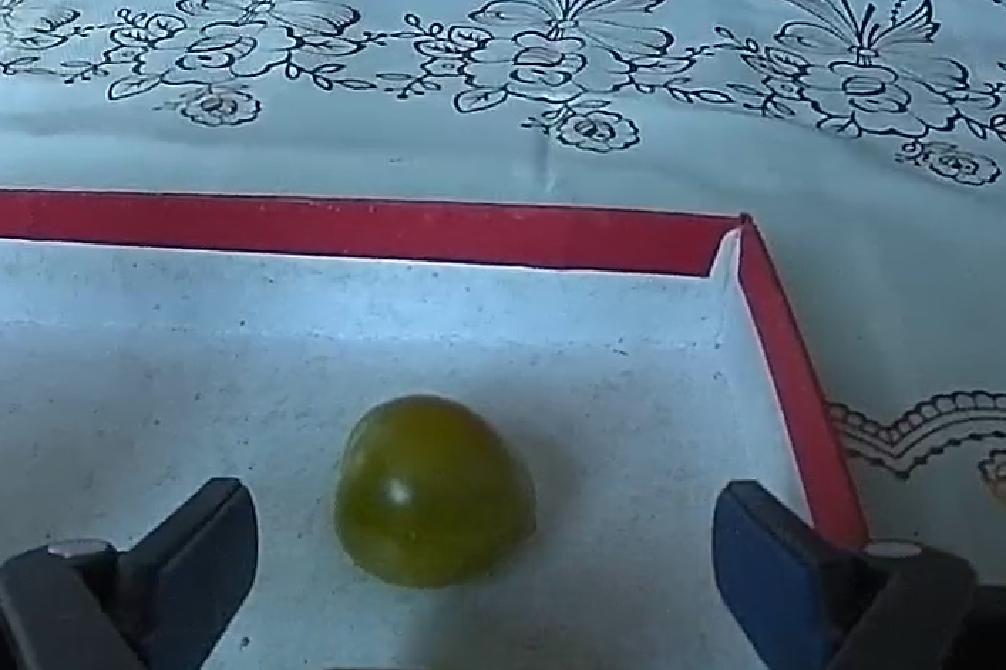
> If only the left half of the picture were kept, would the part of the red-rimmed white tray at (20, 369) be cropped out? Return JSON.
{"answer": "no"}
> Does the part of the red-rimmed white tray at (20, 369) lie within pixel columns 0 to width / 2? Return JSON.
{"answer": "yes"}
